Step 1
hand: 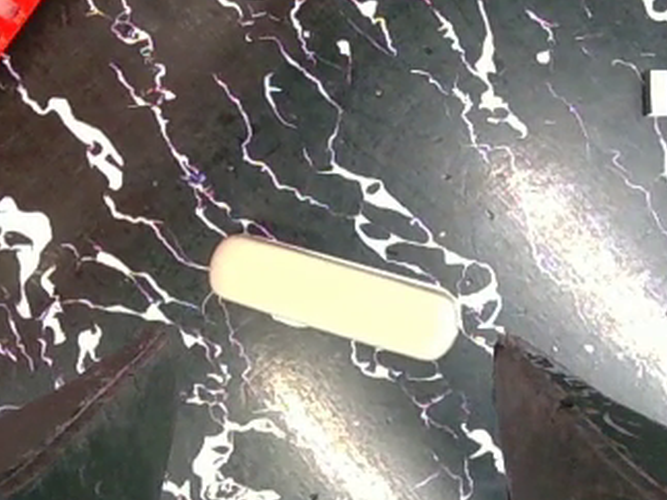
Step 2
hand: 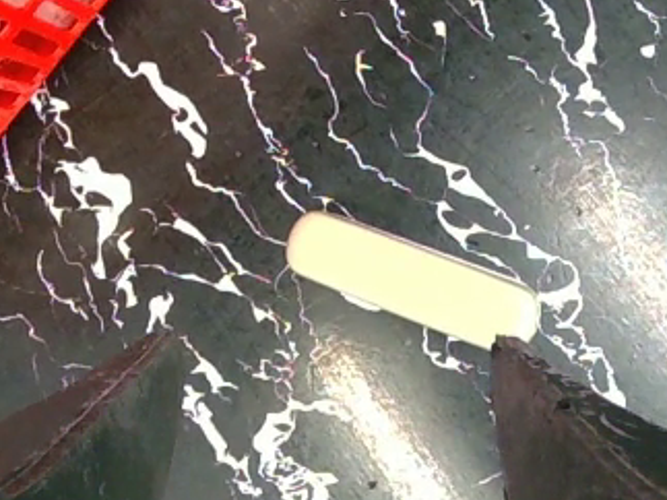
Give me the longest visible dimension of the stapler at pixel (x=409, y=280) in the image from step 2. 10.5 centimeters
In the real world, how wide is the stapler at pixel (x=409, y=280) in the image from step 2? 2.9 centimeters
